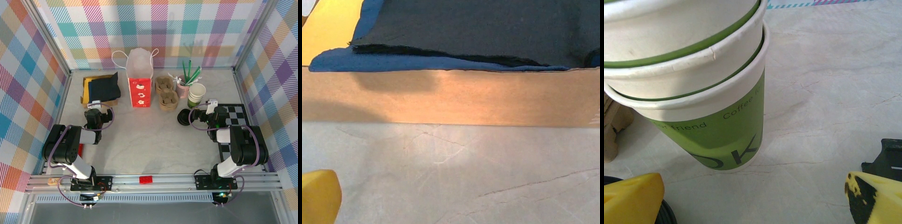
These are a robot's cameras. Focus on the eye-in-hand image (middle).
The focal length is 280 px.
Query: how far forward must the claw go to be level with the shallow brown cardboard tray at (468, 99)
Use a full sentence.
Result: For the fingertips to be even with the shallow brown cardboard tray at (468, 99), the arm must advance 0.057m.
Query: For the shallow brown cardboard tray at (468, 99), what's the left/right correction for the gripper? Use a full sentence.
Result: Taken left-right from the claw, the shallow brown cardboard tray at (468, 99) is located 0.006m to the left.
